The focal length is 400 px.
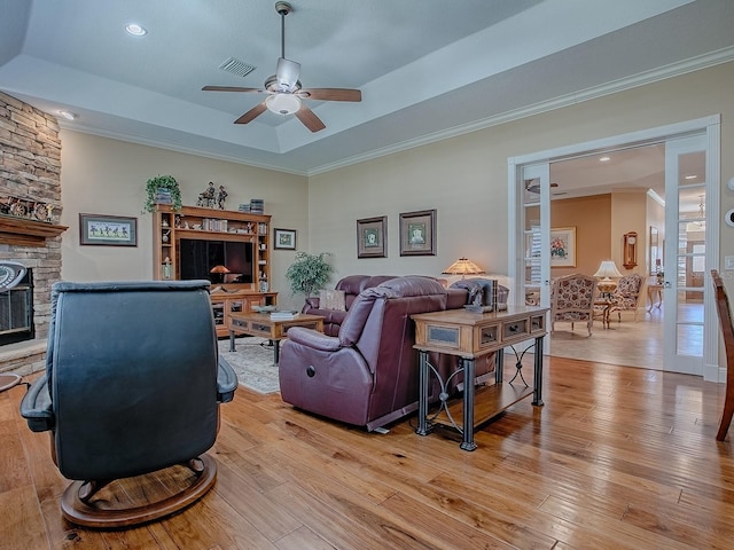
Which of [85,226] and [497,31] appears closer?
[497,31]

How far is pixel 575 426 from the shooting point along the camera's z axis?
2.72 meters

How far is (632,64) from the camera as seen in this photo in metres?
3.82

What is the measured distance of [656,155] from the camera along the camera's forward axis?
652 centimetres

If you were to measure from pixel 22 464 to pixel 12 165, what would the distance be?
374cm

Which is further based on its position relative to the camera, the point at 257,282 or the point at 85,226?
the point at 257,282

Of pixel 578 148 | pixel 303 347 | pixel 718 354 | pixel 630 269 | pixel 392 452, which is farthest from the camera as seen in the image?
pixel 630 269

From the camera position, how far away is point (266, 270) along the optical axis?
7113mm

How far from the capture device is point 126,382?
1.63 m

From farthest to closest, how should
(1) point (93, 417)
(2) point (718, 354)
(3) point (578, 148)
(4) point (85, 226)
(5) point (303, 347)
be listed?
(4) point (85, 226)
(3) point (578, 148)
(2) point (718, 354)
(5) point (303, 347)
(1) point (93, 417)

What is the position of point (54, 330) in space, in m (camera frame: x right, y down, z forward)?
(-1.20, 0.21, 1.55)

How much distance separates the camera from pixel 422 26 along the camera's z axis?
3834 millimetres

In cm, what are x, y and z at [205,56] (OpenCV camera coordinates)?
(-173, -235, 434)

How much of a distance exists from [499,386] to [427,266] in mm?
2987

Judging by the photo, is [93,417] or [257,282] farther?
[257,282]

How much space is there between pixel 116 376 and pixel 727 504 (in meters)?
2.69

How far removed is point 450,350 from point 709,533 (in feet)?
4.26

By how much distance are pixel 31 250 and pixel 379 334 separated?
4520 millimetres

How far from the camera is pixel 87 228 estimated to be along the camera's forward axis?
5.34 metres

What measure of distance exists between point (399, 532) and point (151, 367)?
3.99 ft

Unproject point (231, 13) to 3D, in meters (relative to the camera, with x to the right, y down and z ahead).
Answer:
(-1.21, -2.33, 3.58)

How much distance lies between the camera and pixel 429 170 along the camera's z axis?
5.95 meters

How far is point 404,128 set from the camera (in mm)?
5566
